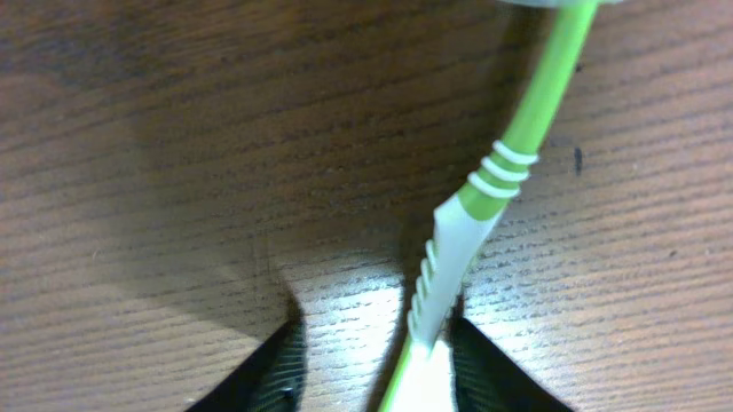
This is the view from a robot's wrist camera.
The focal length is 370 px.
Question: Quick one: pixel column 45, row 111 or pixel column 261, row 338, which is farther out from the camera? Reply in plain English.
Answer: Depth comparison of pixel column 261, row 338 and pixel column 45, row 111: the farther is pixel column 261, row 338.

Question: Say how much deeper pixel column 617, row 385 sits than pixel column 399, row 163. In centimeters, please. Reply in plain English.
Answer: Relative to the camera, pixel column 617, row 385 is deeper than pixel column 399, row 163 by 3.1 cm.

Question: Checking: how far is pixel column 63, row 204 from my camera right now? In centimeters, please. Reply in plain English.
Answer: In camera coordinates, pixel column 63, row 204 has a depth of 7.7 cm.

Question: depth from camera for pixel column 61, row 54
In centimeters, please. Reply in plain English.
Answer: The estimated depth of pixel column 61, row 54 from the camera is 6.5 cm.

Question: How far away does pixel column 17, row 333 sit from the point where this was shot? In centimeters, please. Reply in plain English.
Answer: Pixel column 17, row 333 has a depth from the camera of 9.2 cm.

Question: How distant is pixel column 617, row 385 from pixel column 61, row 54? In centimeters, please. Reply in plain English.
Answer: A string stretched from pixel column 61, row 54 to pixel column 617, row 385 would measure 15.5 cm.

Question: Find the distance between pixel column 63, row 204 and pixel column 45, row 111. In centimeters, please. Reply in plain English.
Answer: The distance from pixel column 63, row 204 to pixel column 45, row 111 is 2.0 cm.

Question: what's the real distance pixel column 261, row 338 to pixel column 399, row 163
In centimeters, please. Reply in plain English.
Answer: A string stretched from pixel column 261, row 338 to pixel column 399, row 163 would measure 5.7 cm.

